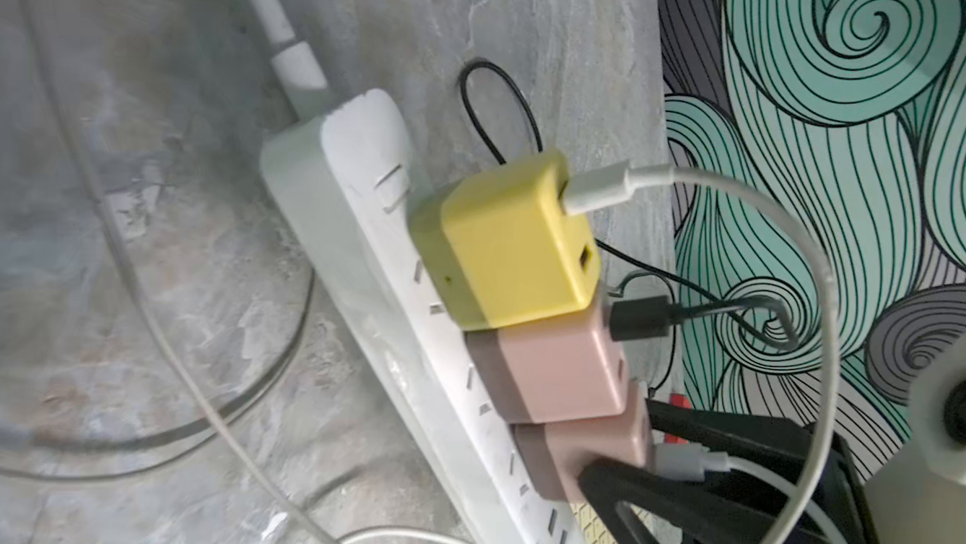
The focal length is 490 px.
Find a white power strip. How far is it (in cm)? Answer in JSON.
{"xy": [336, 167], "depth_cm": 12.9}
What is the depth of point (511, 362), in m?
0.160
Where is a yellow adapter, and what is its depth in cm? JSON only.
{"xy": [508, 257], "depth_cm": 13.8}
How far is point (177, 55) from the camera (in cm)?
16.1
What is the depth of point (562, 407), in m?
0.166
